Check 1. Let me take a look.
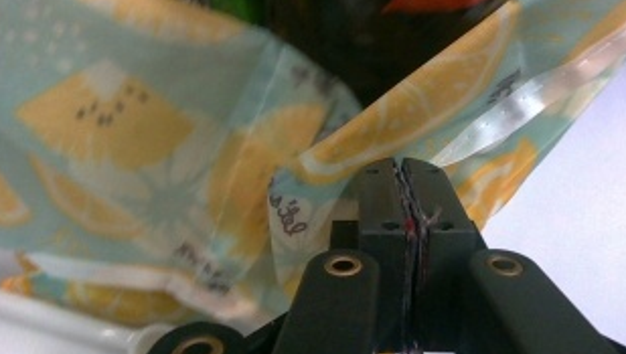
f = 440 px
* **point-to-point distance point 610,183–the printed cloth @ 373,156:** 173 millimetres.
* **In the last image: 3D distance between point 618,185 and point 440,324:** 196 millimetres.
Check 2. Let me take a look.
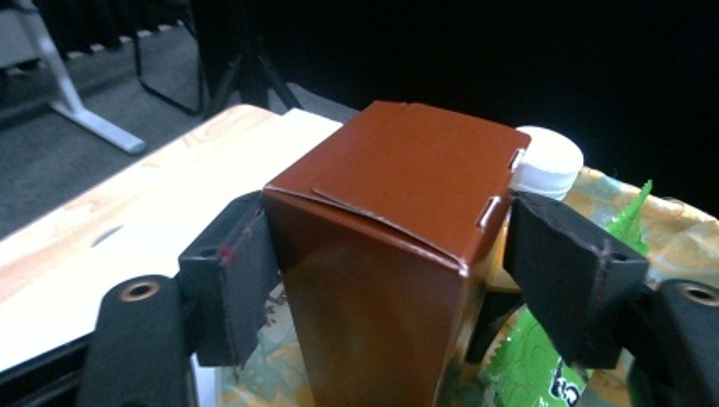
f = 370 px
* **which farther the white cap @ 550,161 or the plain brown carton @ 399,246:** The white cap.
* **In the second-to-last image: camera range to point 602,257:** 197 millimetres.
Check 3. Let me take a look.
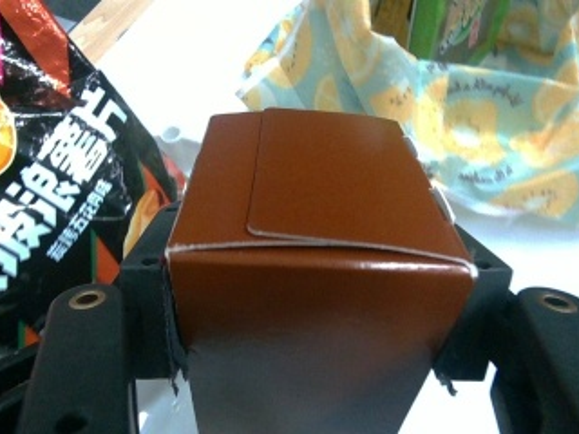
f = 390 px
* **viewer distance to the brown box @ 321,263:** 66 millimetres.
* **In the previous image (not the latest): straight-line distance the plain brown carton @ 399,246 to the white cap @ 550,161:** 90 millimetres.
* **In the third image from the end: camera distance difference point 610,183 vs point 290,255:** 89 millimetres.
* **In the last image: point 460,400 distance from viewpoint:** 227 millimetres.
